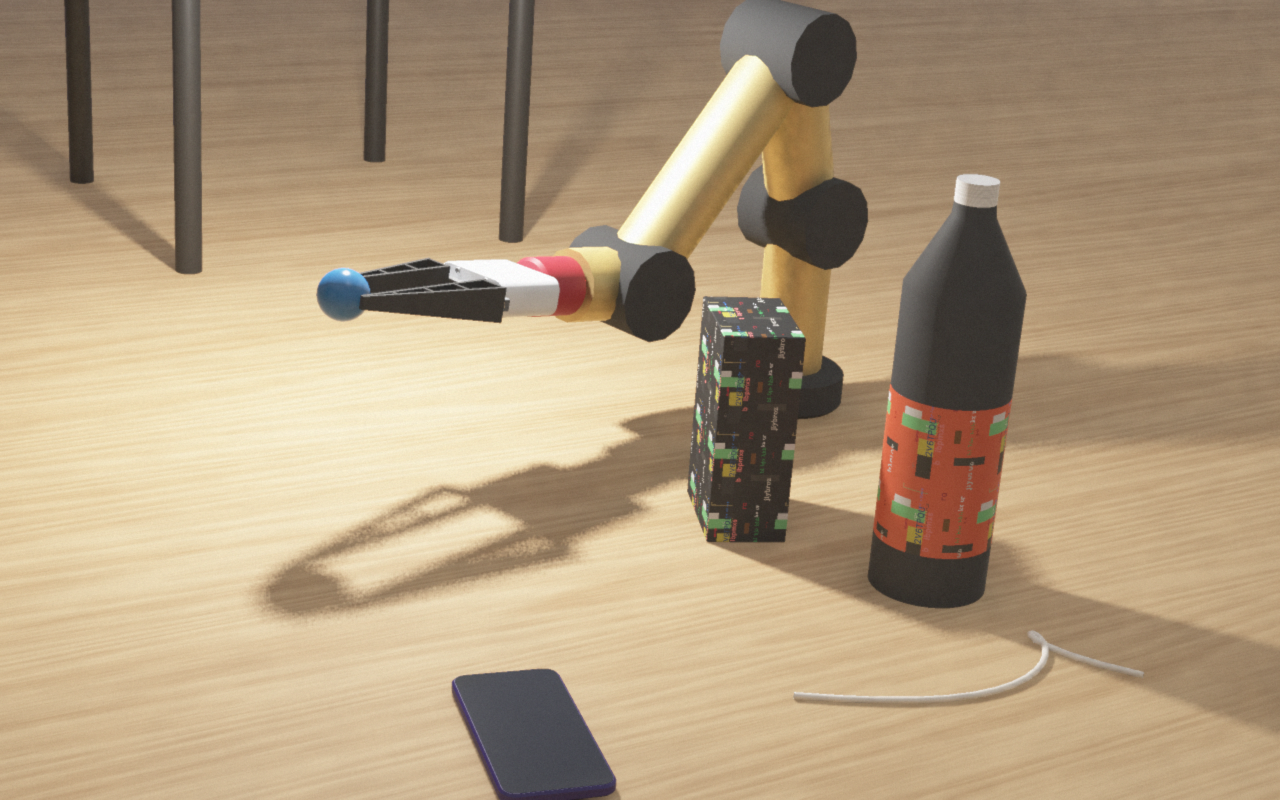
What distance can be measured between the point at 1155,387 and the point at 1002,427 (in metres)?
0.582

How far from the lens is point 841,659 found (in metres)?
1.383

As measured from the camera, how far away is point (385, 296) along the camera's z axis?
1484 mm

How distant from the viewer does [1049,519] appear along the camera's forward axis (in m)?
1.638

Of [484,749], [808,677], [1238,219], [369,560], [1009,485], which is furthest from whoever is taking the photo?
[1238,219]

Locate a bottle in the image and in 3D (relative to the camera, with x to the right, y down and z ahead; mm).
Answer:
(949, 408), at (218, 6, 1414)

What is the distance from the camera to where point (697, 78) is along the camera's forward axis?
323.4cm

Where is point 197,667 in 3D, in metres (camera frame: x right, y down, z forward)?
(-0.289, 0.175, 1.311)

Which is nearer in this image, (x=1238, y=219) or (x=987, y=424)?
(x=987, y=424)

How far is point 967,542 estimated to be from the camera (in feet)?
4.772

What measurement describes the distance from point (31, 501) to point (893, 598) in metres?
0.658

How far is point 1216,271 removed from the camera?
2.372 m

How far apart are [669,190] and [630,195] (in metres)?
0.834

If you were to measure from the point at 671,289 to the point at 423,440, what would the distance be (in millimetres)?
247

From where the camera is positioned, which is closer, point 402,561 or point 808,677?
point 808,677

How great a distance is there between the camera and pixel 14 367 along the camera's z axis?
180.1 centimetres

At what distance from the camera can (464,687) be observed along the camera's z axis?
1.293 m

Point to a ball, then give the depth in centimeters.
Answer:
(341, 294), 147.1 centimeters

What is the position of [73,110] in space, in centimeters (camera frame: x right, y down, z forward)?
(-66.6, -34.0, 235.9)
